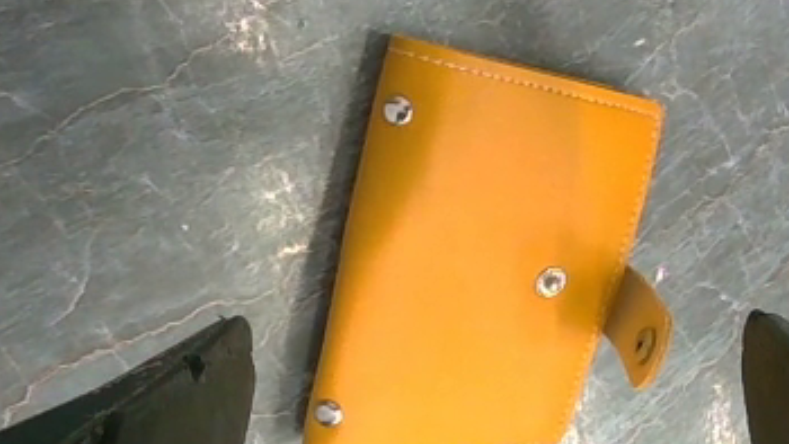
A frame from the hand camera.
Input: Say how far the tool tip is from the card holder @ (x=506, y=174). Tell me briefly.
Output: Around 0.071 meters to the card holder.
